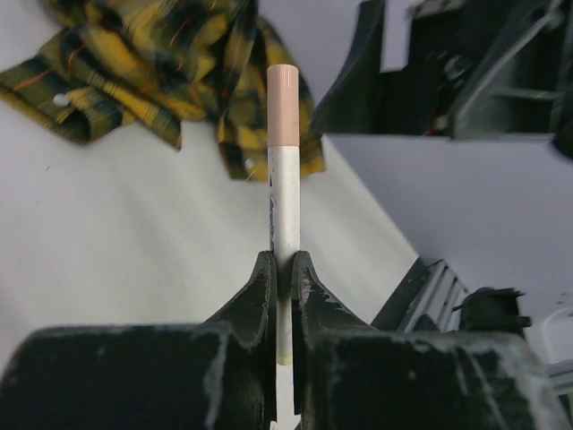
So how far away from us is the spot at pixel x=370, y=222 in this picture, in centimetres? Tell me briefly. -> The depth of the spot at pixel x=370, y=222 is 61.4 centimetres.
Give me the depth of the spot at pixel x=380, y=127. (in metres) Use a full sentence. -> The camera is separated from the spot at pixel x=380, y=127 by 0.272 metres.
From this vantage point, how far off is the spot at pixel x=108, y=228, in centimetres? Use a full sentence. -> The distance between the lens and the spot at pixel x=108, y=228 is 30.1 centimetres.
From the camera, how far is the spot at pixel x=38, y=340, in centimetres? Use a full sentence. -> The spot at pixel x=38, y=340 appears at a camera distance of 3.4 centimetres.
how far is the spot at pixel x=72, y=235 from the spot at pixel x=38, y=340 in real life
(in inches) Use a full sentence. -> The real-world distance between the spot at pixel x=38, y=340 and the spot at pixel x=72, y=235 is approximately 11.3 inches.
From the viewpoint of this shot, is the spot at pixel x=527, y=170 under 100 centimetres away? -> Yes.
